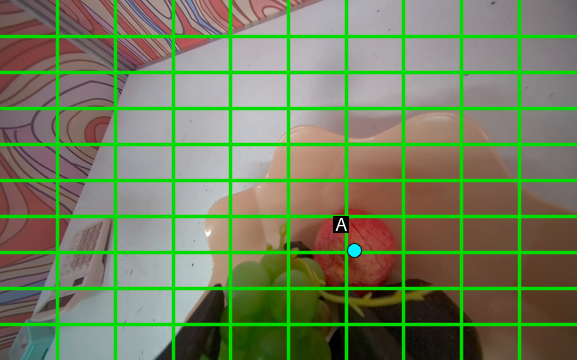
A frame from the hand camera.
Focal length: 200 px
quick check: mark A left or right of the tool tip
Right.
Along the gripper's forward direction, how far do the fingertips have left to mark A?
3.3 centimeters.
